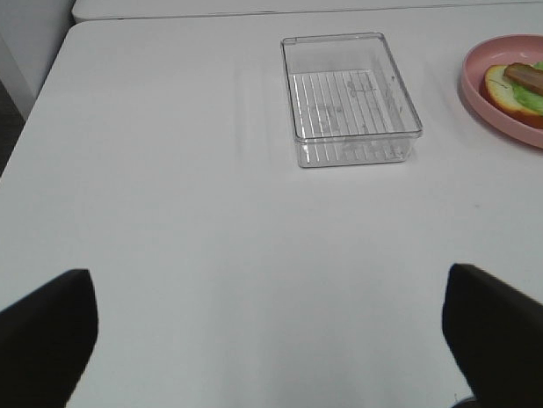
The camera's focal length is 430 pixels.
Ranking pixel (523,353) and pixel (285,395) by depth, the farther comes out as pixel (285,395).
The distance between the lens and pixel (23,288) is 39.3 cm.
Judging by eye, pixel (239,21) is 66.6 cm from the camera.
Measured in 3D, the distance from pixel (239,21) to pixel (23,288) is 48.3 cm.
